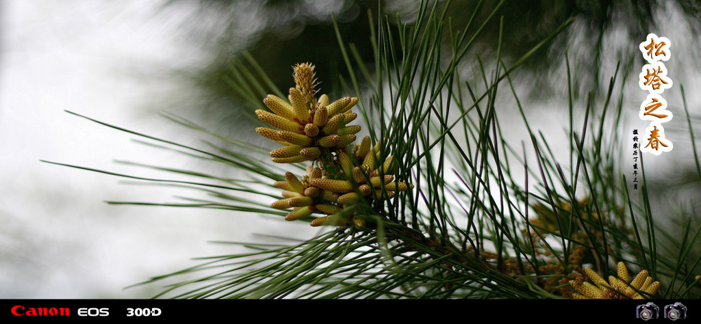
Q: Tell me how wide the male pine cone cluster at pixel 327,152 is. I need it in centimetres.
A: 3.7
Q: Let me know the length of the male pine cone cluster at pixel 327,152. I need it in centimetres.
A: 6.2
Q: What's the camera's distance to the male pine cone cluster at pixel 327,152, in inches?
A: 8.3
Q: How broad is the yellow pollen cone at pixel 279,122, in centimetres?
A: 0.4
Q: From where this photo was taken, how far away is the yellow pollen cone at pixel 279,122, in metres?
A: 0.203
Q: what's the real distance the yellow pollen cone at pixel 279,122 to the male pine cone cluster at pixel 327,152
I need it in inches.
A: 0.8
